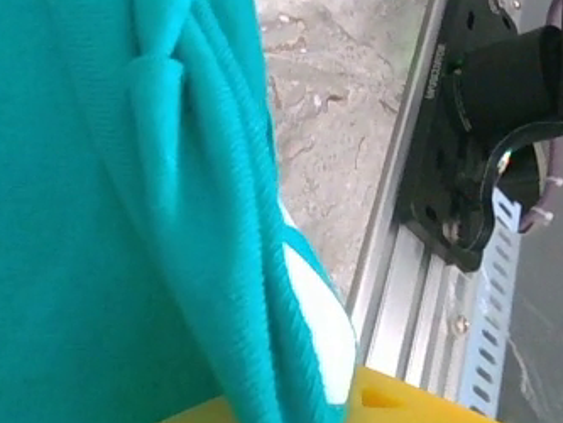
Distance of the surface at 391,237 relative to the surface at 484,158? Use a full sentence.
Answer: The estimated distance from the surface at 391,237 to the surface at 484,158 is 3.5 inches.
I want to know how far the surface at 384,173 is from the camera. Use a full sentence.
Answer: The z-distance from the camera to the surface at 384,173 is 13.4 inches.
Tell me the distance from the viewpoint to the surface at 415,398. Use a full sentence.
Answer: Along the camera's viewing axis, the surface at 415,398 is 3.2 inches out.
